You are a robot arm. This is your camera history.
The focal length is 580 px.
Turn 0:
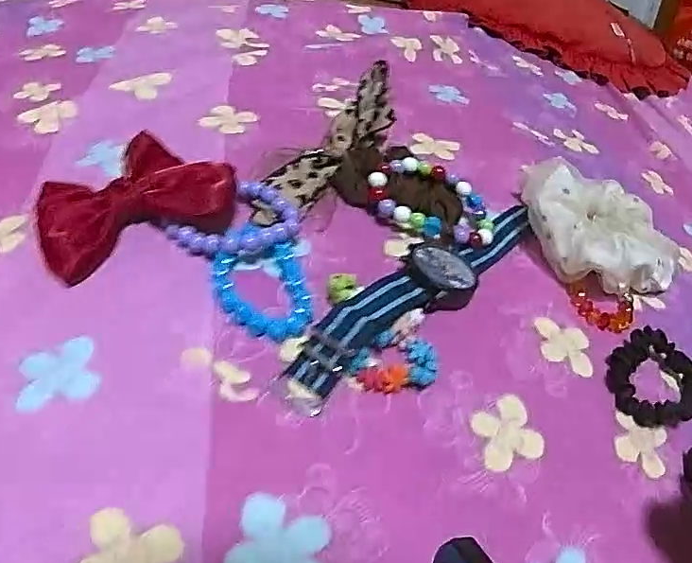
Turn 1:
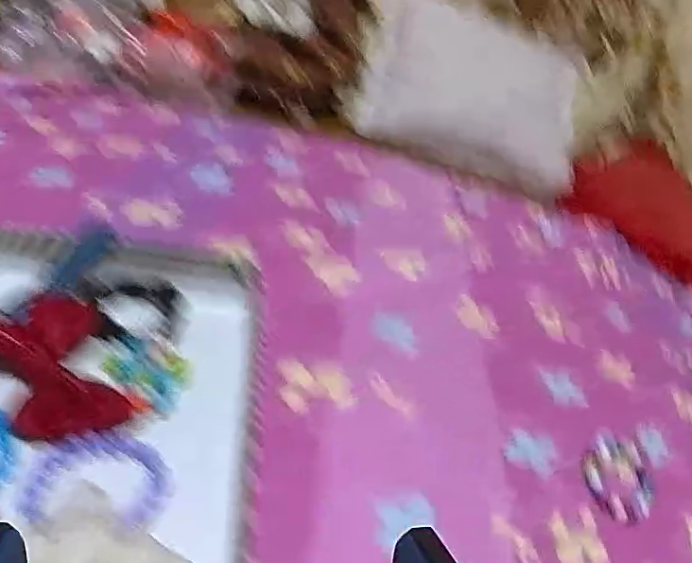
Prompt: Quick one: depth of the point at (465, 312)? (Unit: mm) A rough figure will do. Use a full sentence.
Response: In camera coordinates, the point at (465, 312) has a depth of 492 millimeters.

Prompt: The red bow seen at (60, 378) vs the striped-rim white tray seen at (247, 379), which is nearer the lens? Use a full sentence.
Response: Of the red bow seen at (60, 378) and the striped-rim white tray seen at (247, 379), the shallower in depth is the red bow.

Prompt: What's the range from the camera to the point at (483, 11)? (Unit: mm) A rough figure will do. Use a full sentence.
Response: In camera coordinates, the point at (483, 11) has a depth of 1085 millimeters.

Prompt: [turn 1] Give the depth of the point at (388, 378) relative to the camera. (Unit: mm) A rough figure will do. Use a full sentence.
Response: Measured from the camera, the point at (388, 378) is 387 millimeters away.

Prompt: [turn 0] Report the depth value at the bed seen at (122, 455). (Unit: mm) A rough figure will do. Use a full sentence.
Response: From the lens, the bed seen at (122, 455) is about 202 millimeters away.

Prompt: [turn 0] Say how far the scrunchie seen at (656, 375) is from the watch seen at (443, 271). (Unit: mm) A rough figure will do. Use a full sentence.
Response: The straight-line distance between the scrunchie seen at (656, 375) and the watch seen at (443, 271) is 144 millimeters.

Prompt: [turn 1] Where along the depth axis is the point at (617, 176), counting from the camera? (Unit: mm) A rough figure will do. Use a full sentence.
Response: The camera sees the point at (617, 176) at a depth of 944 millimeters.

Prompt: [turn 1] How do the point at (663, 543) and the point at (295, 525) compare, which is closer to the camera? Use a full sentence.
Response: For the point at (663, 543) versus the point at (295, 525), closer to the camera is the point at (295, 525).

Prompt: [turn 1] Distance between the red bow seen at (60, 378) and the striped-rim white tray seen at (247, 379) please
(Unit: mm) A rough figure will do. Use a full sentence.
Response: The distance of the red bow seen at (60, 378) from the striped-rim white tray seen at (247, 379) is about 104 millimeters.

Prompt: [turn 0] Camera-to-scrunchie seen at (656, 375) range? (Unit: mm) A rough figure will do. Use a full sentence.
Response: The z-distance from the camera to the scrunchie seen at (656, 375) is 306 millimeters.

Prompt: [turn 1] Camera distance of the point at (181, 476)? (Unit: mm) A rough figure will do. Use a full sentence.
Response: The camera sees the point at (181, 476) at a depth of 268 millimeters.

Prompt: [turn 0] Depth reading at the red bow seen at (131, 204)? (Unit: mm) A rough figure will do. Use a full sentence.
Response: The red bow seen at (131, 204) is at a depth of 289 millimeters.

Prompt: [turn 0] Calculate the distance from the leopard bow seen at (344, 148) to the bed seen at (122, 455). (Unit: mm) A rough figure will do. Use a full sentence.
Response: Going straight from the leopard bow seen at (344, 148) to the bed seen at (122, 455) covers 232 millimeters.

